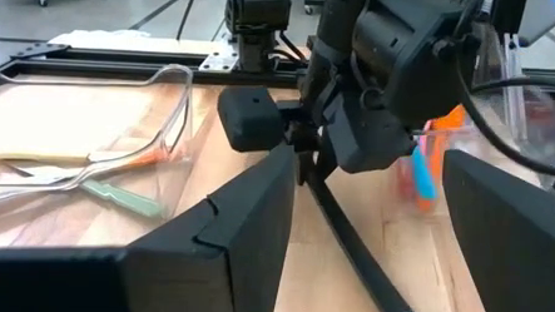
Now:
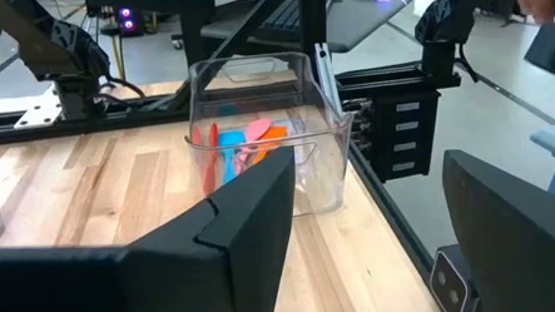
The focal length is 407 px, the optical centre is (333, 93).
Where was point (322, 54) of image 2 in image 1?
[511, 46]
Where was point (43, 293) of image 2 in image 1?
on the gripper
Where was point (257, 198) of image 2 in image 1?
on the gripper
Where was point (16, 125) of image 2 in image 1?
[200, 68]
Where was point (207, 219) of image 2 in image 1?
on the gripper
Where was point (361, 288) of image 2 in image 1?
out of view
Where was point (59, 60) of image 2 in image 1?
[249, 12]
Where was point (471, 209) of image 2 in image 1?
on the gripper
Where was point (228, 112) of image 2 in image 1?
hidden
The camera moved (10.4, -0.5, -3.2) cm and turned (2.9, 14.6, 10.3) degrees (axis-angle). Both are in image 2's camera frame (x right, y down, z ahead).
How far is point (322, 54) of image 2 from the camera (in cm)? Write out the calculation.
Same point in image 1: (511, 46)
Lens distortion: small
With the camera's turn undone = (511, 46) rotated by (-2.9, -14.6, -10.3) degrees = (389, 50)
Disparity in x = 389 - 322 = 67 px
Pixels from centre = 389 - 333 = 56 px
Depth = (focal length * move right - pixels from centre * move ahead) / disparity = (407 * 10.4 - 56 * (-3.2)) / 67 = (4232.8 - (-179.2)) / 67 = 4412 / 67 = 65.9 cm
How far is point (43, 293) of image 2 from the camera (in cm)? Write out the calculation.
Same point in image 1: it moves with the camera, so can't triangulate
Depth ≈ 3.6 cm
